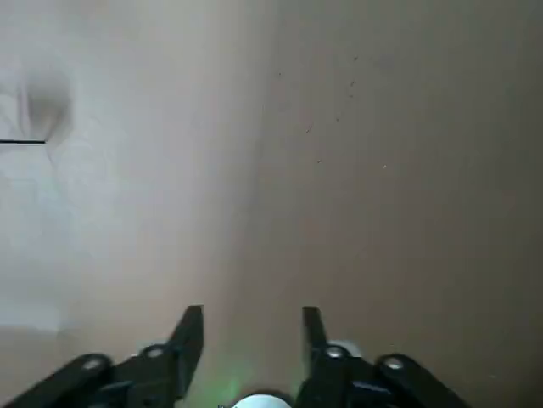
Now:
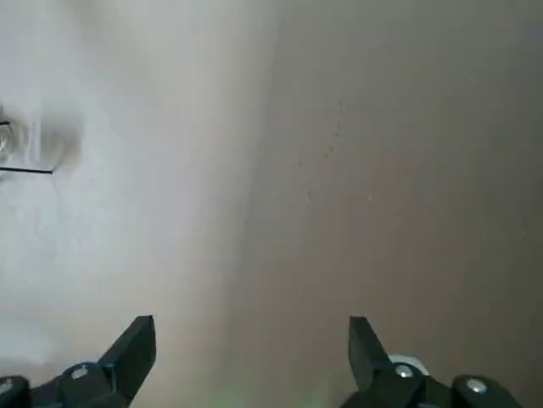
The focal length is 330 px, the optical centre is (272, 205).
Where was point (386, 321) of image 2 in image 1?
[396, 293]
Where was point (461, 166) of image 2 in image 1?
[488, 130]
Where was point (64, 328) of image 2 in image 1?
[73, 298]
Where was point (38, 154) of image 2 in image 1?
[27, 123]
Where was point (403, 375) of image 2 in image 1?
on the gripper
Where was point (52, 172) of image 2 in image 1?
[44, 142]
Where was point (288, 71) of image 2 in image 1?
[294, 23]
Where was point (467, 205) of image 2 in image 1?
[492, 173]
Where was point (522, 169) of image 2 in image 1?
out of view
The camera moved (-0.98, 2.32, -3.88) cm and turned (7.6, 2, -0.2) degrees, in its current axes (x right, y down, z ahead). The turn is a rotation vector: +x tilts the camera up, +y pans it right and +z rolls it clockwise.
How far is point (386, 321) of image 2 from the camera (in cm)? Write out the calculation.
In image 1: (396, 293)
Lens distortion: small
Corrected for the turn = (396, 293) rotated by (-7.6, -2, 0.2) degrees = (388, 341)
Shift in y = 341 - 321 = 20 px
Pixels from centre = 341 - 205 = 136 px
Depth = (focal length * move down - pixels from centre * move ahead) / shift = (330 * 2.32 - 136 * (-3.88)) / 20 = (765.6 - (-527.68)) / 20 = 1293.28 / 20 = 64.7 cm
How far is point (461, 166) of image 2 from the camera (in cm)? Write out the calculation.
In image 1: (488, 130)
Lens distortion: small
Corrected for the turn = (488, 130) rotated by (-7.6, -2, 0.2) degrees = (468, 177)
Shift in y = 177 - 166 = 11 px
Pixels from centre = 177 - 205 = -28 px
Depth = (focal length * move down - pixels from centre * move ahead) / shift = (330 * 2.32 - (-28) * (-3.88)) / 11 = (765.6 - 108.64) / 11 = 656.96 / 11 = 59.7 cm
